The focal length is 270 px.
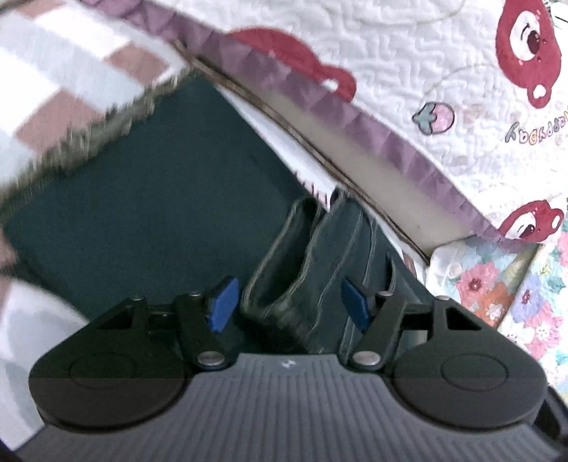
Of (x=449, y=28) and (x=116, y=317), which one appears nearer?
(x=116, y=317)

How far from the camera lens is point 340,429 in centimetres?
3.9

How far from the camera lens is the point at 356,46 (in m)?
0.294

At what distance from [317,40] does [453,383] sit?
37.1 centimetres

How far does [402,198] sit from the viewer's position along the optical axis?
1.624ft

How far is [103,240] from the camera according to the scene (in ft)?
0.444

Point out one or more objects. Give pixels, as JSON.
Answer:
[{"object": "mat", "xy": [149, 213]}]

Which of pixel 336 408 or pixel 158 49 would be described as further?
pixel 158 49

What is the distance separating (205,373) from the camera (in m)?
0.055

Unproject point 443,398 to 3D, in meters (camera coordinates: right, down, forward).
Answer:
(0.035, 0.040, 0.042)

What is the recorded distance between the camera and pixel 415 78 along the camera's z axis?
0.317m

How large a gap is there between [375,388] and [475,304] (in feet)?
2.647

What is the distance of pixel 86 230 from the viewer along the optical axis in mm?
130

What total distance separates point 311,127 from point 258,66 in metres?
0.128

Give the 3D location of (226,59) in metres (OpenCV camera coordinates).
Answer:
(-0.082, -0.219, 0.307)

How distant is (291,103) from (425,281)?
0.505 m

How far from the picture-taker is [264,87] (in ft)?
1.120

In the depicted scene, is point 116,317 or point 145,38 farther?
point 145,38
